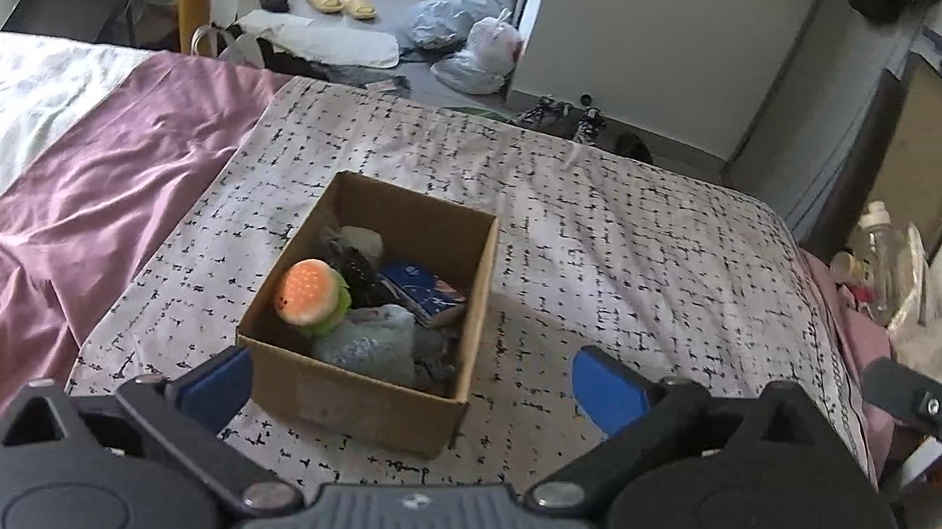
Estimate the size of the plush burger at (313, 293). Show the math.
Real size ≈ 4.7 cm
Edges: (290, 325), (333, 269)
Size in the image = √((333 - 290)² + (325 - 269)²) = 71 px
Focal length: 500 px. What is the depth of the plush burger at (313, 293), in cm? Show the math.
Depth = focal length × real size / size in the image = 500 × 4.7 / 71 = 33.1 cm
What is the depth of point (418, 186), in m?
0.57
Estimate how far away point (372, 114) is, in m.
0.66
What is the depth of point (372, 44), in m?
1.75
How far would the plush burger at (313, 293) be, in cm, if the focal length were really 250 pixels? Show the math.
Depth = focal length × real size / size in the image = 250 × 4.7 / 71 = 16.5 cm
